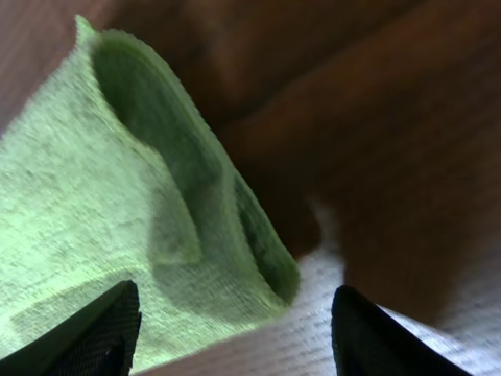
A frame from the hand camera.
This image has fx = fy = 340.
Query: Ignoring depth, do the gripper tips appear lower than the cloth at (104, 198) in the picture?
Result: Yep.
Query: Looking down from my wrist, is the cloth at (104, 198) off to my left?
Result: yep
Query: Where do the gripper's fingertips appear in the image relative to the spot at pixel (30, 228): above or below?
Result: The gripper's fingertips appear below the spot at pixel (30, 228) in the image.
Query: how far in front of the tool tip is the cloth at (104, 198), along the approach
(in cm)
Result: That'd be 3.2 cm.
